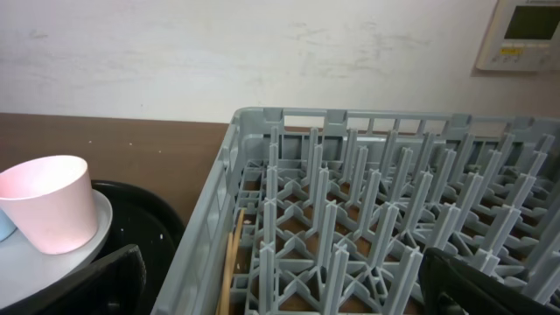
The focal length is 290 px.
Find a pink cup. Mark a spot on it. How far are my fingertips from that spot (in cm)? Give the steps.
Where the fingertips would meet: pixel (276, 260), depth: about 9.5 cm
Pink cup: pixel (47, 205), depth: about 25.5 cm
Ahead = object depth - fingertip depth = 25.5 - 9.5 = 16.0 cm
Right of the fingertips: about -20.8 cm
Down from the fingertips: about 0.9 cm
Straight-line distance = sqrt(ahead^2 + right^2 + down^2) = sqrt(16.0^2 + (-20.8)^2 + 0.9^2) = 26.3 cm
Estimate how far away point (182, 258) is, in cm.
18.4
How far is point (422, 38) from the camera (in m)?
0.526
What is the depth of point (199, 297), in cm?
20.2
